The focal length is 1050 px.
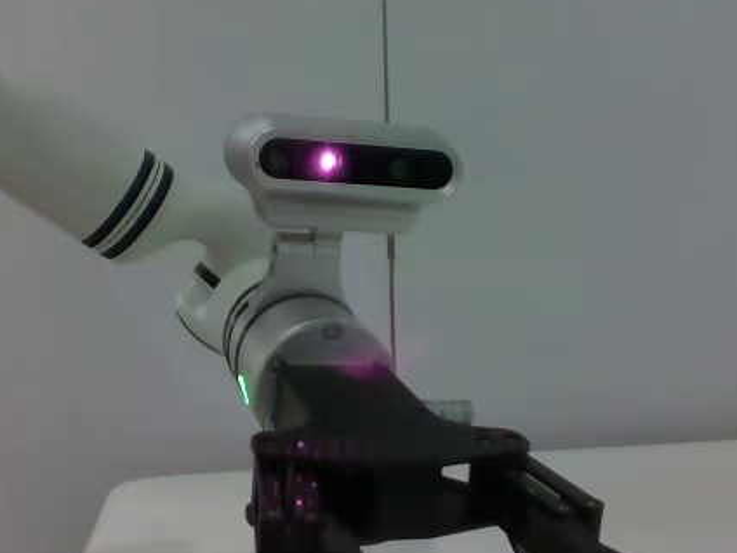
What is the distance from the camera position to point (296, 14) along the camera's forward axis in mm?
775

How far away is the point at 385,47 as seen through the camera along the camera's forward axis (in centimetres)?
78.6

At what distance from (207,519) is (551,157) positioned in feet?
1.218

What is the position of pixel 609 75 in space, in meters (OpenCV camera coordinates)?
(0.185, -0.154, 0.804)

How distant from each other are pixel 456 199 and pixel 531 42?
0.131m

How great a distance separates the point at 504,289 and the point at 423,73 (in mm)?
181

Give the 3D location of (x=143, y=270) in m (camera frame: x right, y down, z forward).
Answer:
(-0.171, -0.005, 0.802)

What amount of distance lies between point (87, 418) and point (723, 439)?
505 millimetres

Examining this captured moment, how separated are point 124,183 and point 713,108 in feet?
1.683

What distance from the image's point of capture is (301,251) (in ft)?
1.490

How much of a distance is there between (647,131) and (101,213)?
48.3 centimetres

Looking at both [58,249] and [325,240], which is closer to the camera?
[325,240]

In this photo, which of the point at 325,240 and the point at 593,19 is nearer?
the point at 325,240

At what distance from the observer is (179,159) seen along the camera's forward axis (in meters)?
0.787

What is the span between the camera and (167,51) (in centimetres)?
77.3

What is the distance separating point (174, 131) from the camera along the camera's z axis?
0.784m

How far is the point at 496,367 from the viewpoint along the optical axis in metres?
0.842

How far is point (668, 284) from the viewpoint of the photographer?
33.02 inches

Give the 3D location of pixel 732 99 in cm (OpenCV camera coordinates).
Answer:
(28.2, -13.7, 81.4)

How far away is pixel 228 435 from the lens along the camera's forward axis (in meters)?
0.835
